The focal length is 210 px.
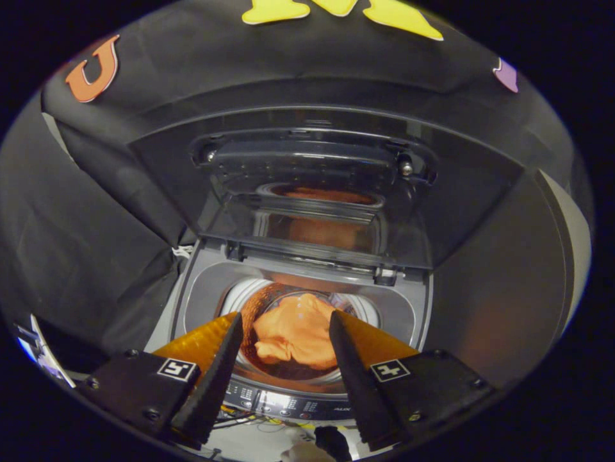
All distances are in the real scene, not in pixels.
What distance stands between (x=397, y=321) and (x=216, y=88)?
0.597 m

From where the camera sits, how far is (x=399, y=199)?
14.7cm

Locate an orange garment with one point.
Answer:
[295, 333]

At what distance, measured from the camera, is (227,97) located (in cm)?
33.8

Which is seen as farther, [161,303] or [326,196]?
[161,303]

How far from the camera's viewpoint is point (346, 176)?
0.141 metres

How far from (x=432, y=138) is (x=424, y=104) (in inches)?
14.98

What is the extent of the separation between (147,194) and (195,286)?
70.4 cm

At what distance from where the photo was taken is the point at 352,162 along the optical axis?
5.09 inches

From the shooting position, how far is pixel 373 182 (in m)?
0.140

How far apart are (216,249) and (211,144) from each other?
0.629ft

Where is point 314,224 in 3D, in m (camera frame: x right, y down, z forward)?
(0.007, -0.007, 0.199)

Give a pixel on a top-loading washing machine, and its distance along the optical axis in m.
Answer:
(195, 294), 0.262 m

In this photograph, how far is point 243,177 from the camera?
16.0 cm

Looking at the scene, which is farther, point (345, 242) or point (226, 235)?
point (226, 235)

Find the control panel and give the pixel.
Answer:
[285,404]

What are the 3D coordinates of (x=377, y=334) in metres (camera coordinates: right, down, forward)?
(0.044, 0.072, 0.106)

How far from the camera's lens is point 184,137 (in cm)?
13.2

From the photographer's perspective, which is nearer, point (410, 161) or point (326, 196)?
point (410, 161)

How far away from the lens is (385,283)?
0.773 feet
